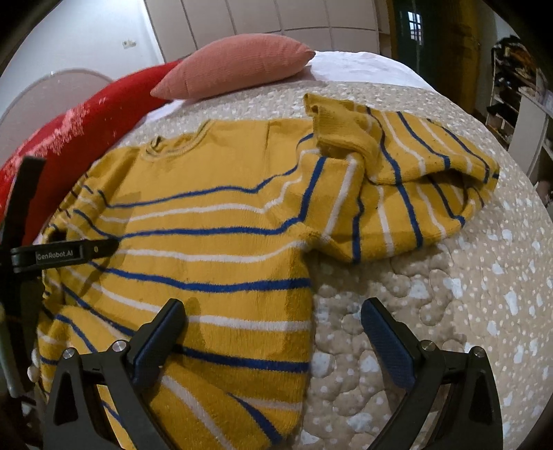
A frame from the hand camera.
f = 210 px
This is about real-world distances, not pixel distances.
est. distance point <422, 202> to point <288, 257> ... 4.3 inches
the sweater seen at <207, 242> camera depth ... 5.4 inches
